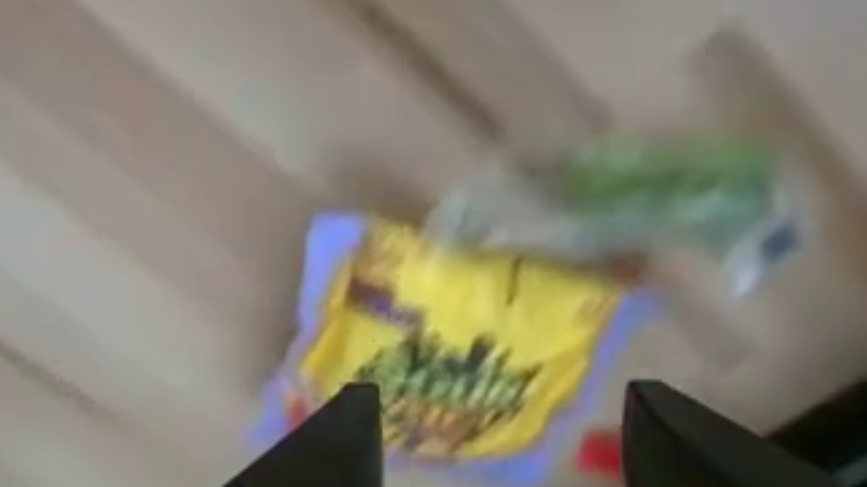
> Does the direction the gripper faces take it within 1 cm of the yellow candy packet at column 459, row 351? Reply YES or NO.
NO
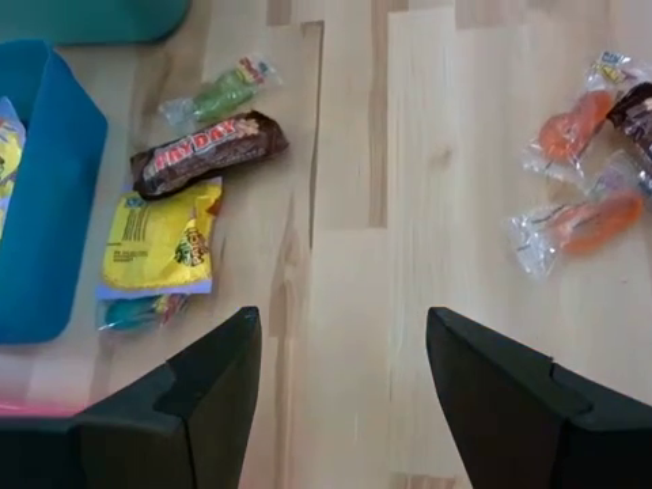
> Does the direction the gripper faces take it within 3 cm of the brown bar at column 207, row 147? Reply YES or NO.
NO
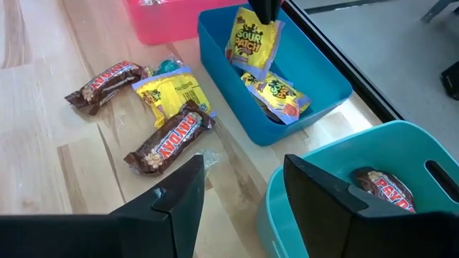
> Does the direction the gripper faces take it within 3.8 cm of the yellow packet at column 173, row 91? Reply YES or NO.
NO
